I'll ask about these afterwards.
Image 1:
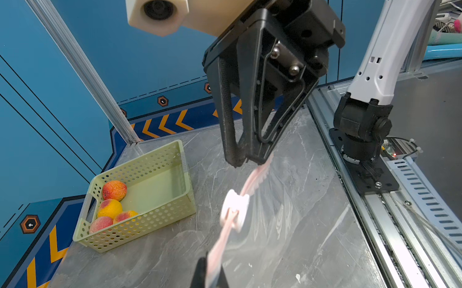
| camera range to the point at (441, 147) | 49 cm. |
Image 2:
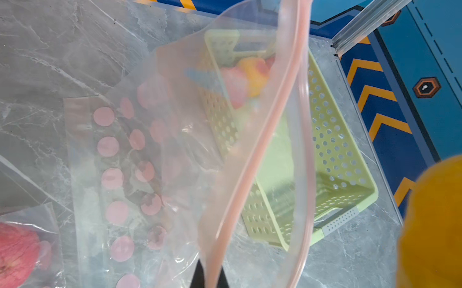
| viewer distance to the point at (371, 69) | 62 cm. |
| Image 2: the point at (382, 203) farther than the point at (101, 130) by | 22 cm. |
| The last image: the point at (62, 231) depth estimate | 21 cm. |
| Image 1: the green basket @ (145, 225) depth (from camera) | 47 cm. |
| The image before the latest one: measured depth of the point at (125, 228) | 46 cm. |
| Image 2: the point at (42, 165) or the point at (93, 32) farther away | The point at (93, 32). |
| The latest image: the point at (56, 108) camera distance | 25 cm. |
